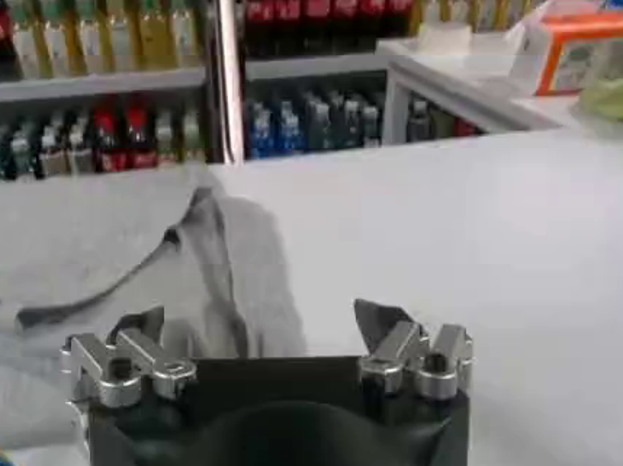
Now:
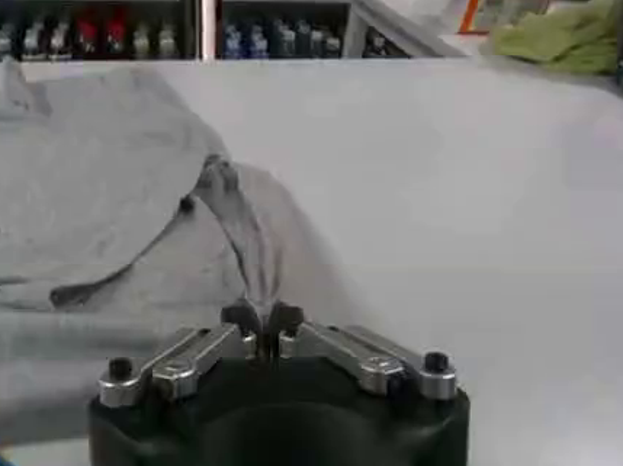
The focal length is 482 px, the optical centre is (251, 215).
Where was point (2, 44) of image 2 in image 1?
[19, 145]
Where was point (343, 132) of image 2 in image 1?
[441, 265]
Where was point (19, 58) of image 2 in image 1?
[37, 158]
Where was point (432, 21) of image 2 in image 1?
[496, 83]
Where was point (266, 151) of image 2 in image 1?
[334, 313]
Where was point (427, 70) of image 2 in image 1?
[521, 150]
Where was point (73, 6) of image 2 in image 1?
[91, 100]
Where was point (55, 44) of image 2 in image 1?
[74, 140]
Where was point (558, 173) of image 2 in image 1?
out of view
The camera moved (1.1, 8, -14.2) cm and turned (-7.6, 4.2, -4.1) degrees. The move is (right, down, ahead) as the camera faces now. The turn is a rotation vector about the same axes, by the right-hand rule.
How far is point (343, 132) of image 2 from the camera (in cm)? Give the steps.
Match in image 1: (441, 265)
Lens distortion: small
Without the rotation = (441, 265) rotated by (7.6, -4.2, 4.1) degrees = (399, 212)
Shift in y = 212 - 132 = 80 px
Pixels from centre = 212 - 215 = -3 px
Depth = (focal length × move down - pixels from centre × move ahead) / shift = (482 × 8 - (-3) × (-14.2)) / 80 = (3856 - 42.6) / 80 = 3813.4 / 80 = 47.7 cm
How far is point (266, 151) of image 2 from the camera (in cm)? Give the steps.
Match in image 1: (334, 313)
Lens distortion: small
Without the rotation = (334, 313) rotated by (7.6, -4.2, 4.1) degrees = (292, 251)
Shift in y = 251 - 151 = 100 px
Pixels from centre = 251 - 215 = 36 px
Depth = (focal length × move down - pixels from centre × move ahead) / shift = (482 × 8 - 36 × (-14.2)) / 100 = (3856 - (-511.2)) / 100 = 4367.2 / 100 = 43.7 cm
